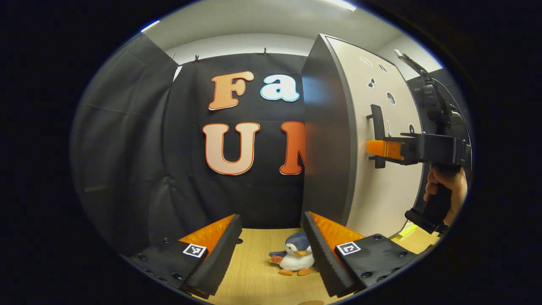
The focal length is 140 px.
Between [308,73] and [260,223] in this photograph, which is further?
[260,223]

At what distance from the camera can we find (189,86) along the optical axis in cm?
63.7

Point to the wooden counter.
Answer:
(253, 275)

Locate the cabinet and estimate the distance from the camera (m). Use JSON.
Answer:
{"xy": [324, 140], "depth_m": 0.356}

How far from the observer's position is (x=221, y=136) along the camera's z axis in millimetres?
649

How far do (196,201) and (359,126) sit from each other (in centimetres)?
85.8

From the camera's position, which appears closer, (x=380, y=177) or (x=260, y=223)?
(x=380, y=177)

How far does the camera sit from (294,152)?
0.63 m

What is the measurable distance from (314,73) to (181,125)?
0.72 meters

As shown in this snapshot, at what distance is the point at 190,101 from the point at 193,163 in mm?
420

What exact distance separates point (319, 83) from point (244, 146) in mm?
457

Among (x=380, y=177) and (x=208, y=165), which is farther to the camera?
(x=208, y=165)

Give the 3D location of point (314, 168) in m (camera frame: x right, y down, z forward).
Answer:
(0.145, 0.051, 0.429)

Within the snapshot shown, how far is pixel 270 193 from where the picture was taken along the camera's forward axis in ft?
2.10

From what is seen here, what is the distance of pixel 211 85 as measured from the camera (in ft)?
2.17

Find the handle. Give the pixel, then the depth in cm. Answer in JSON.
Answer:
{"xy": [378, 136], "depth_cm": 18.4}

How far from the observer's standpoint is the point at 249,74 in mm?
678

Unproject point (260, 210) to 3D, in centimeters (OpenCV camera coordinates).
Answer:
(-5.4, 32.7, 64.4)

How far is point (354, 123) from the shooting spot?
8.81 inches

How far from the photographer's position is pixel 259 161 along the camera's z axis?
2.122 feet

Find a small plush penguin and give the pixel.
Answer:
(292, 258)
